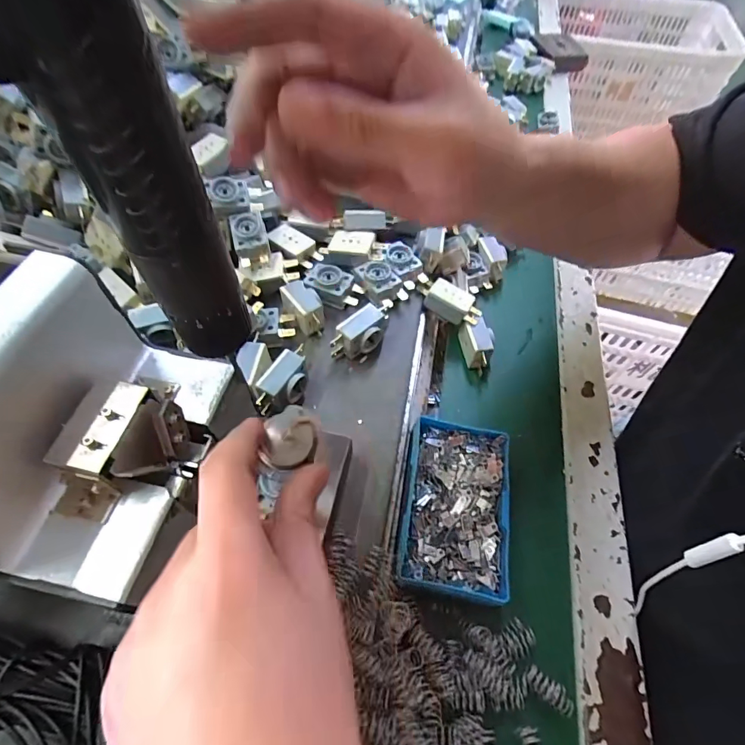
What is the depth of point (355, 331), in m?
0.327
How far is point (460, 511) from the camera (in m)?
0.288
